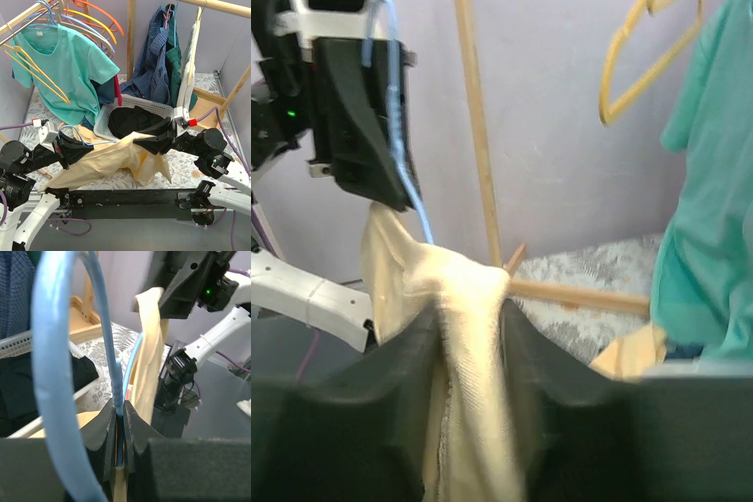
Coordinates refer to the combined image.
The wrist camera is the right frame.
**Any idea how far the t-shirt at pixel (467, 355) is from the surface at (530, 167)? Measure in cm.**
70.6 cm

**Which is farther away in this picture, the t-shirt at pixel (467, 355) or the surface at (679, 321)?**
the surface at (679, 321)

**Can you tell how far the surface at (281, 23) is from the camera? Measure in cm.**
30.3 cm

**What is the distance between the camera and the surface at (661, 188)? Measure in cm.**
86.4 cm

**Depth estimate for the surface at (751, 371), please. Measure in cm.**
44.2 cm

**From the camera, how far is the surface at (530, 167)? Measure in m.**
0.797 m

